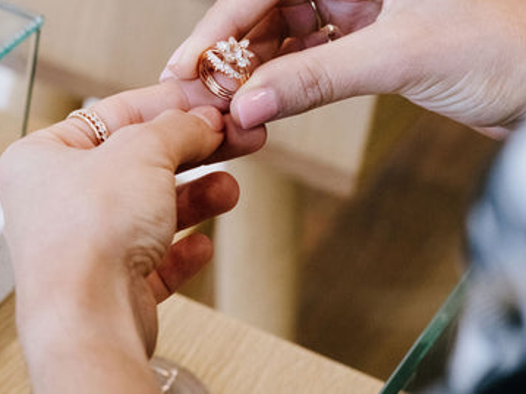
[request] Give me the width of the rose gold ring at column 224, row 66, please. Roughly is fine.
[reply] 0.02 m
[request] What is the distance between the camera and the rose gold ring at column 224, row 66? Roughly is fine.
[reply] 0.70 m
